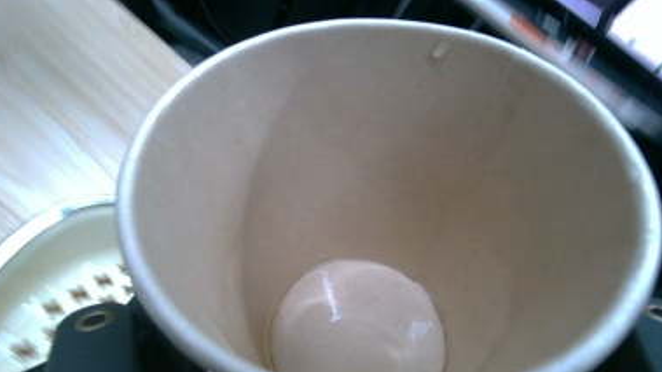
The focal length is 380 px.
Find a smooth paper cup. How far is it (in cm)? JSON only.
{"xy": [388, 217], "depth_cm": 15.4}
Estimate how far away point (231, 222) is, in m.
0.11
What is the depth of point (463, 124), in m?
0.11
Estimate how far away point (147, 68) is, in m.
0.43
